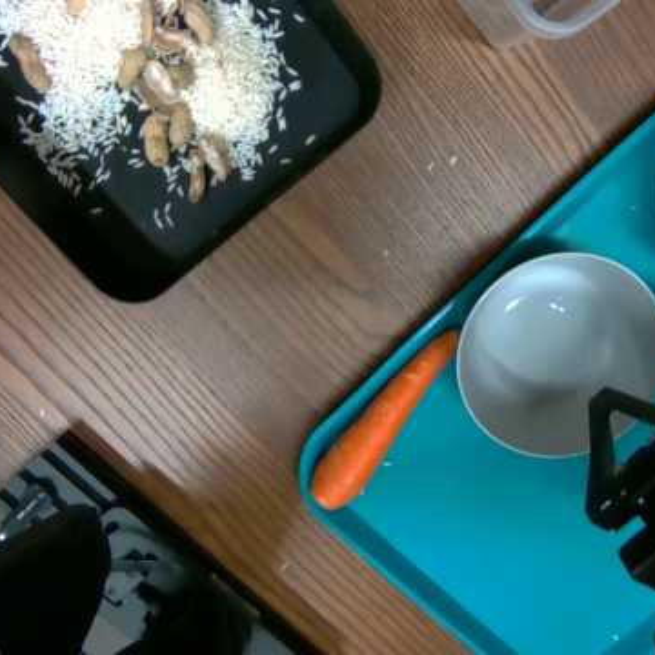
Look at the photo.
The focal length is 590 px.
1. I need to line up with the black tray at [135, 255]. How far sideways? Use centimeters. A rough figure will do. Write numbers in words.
Left: fifteen centimetres.
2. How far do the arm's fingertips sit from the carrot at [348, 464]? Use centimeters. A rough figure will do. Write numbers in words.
Twenty-seven centimetres.
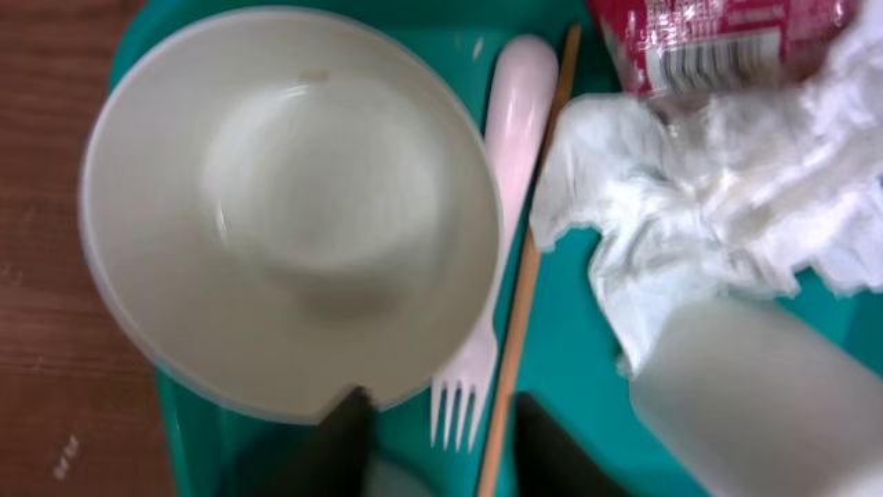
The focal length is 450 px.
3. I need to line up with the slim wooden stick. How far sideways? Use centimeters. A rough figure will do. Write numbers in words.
Right: three centimetres.
